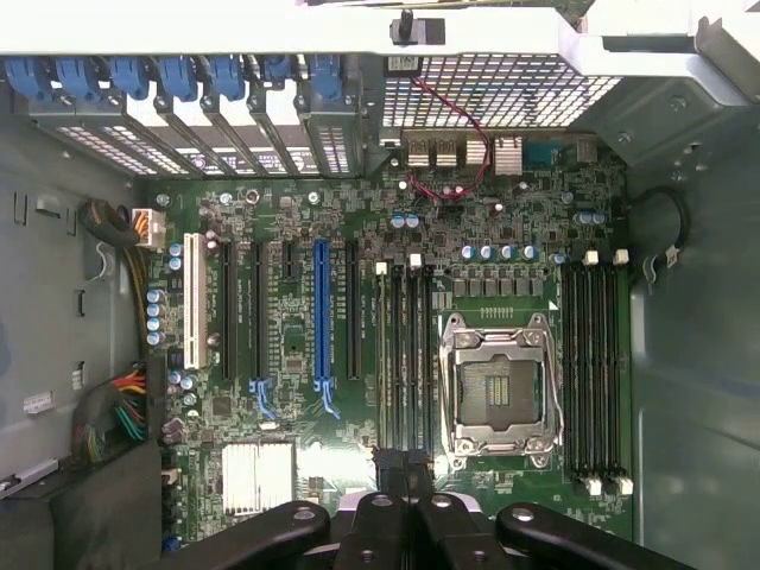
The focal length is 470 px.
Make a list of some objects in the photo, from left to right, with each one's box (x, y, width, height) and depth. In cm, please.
- blue plastic clip: [5, 57, 48, 45]; 18.8 cm
- blue plastic clip: [56, 57, 46, 45]; 18.9 cm
- blue plastic clip: [109, 57, 39, 44]; 19.1 cm
- multicolored wire bundle: [112, 370, 34, 71]; 27.5 cm
- green motherboard: [146, 141, 487, 401]; 31.0 cm
- blue plastic clip: [159, 56, 39, 46]; 19.1 cm
- white expansion slot: [183, 234, 24, 135]; 29.7 cm
- blue plastic clip: [208, 55, 38, 46]; 19.1 cm
- black memory slot: [220, 242, 19, 138]; 30.5 cm
- blue plastic clip: [249, 380, 27, 40]; 29.6 cm
- black memory slot: [251, 242, 17, 138]; 30.5 cm
- blue plastic clip: [264, 55, 28, 27]; 19.5 cm
- blue plastic clip: [308, 55, 35, 46]; 19.0 cm
- blue expansion slot: [314, 240, 26, 179]; 29.9 cm
- black memory slot: [346, 240, 16, 139]; 30.8 cm
- black memory slot: [390, 266, 14, 183]; 31.3 cm
- black memory slot: [406, 268, 16, 181]; 31.1 cm
- black memory slot: [420, 266, 15, 190]; 31.0 cm
- black cable: [628, 185, 63, 66]; 26.3 cm

